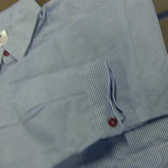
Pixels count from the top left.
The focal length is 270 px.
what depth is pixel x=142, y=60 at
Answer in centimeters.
Pixel x=142, y=60 sits about 40.0 cm away.
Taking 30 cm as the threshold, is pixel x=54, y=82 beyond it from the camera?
yes
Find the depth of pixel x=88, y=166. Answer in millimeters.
The depth is 410 mm.
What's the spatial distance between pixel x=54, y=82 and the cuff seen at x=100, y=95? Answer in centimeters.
Close to 7.6 cm.
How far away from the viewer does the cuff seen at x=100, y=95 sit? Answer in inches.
That's 16.6 in.
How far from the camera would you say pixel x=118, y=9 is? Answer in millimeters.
429 mm from the camera.
